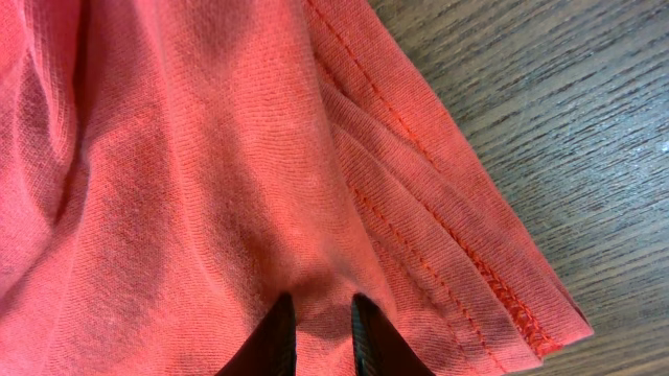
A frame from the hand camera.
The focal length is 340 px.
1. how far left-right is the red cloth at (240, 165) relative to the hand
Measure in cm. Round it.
2 centimetres to the left
